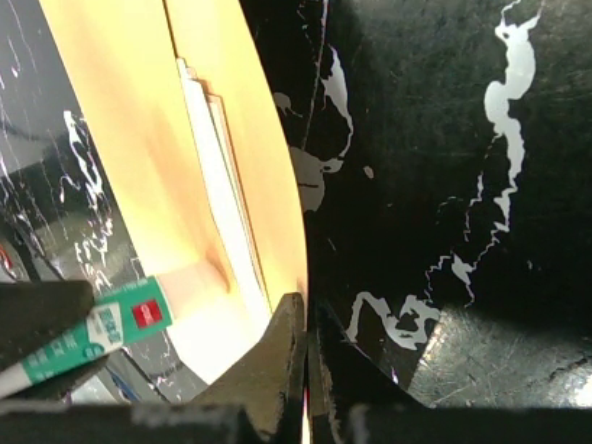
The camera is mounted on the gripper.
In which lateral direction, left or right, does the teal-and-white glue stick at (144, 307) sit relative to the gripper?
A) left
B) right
A) left
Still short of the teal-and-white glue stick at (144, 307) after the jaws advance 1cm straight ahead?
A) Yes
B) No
A) Yes
